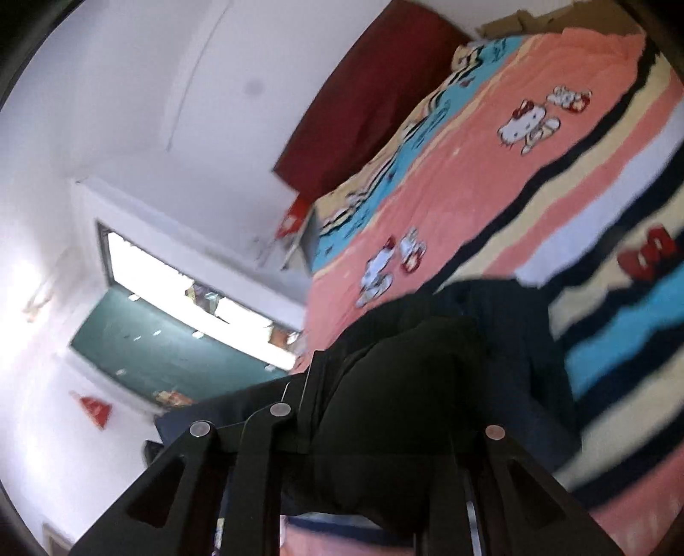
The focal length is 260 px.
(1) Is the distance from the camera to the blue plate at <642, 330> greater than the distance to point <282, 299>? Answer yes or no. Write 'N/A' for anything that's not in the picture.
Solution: N/A
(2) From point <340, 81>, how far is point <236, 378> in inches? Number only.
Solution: 91.1
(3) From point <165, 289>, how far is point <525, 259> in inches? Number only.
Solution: 103.4
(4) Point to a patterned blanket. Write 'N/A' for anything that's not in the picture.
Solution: <491, 180>
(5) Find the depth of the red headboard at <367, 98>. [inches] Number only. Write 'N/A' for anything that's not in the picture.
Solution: 46.1
